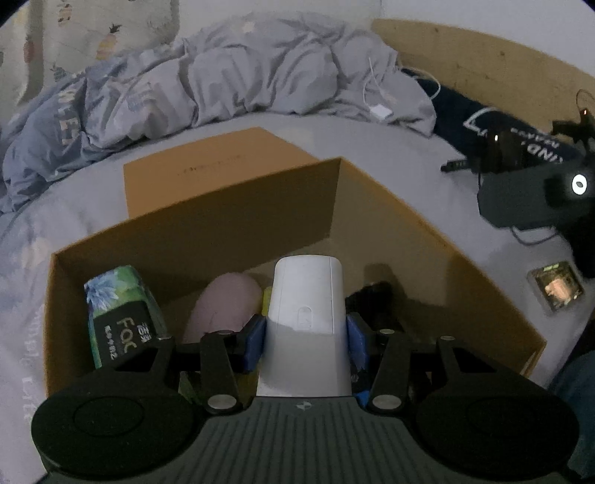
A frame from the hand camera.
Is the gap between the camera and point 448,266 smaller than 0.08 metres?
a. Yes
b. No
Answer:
b
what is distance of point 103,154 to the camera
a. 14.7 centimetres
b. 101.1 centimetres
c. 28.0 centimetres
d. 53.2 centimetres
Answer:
d
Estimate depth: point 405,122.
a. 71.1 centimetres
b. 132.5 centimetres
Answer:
a
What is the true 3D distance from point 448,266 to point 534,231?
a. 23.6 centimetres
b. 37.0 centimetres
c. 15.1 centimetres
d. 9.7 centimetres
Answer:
b
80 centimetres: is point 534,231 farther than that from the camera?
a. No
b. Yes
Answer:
a
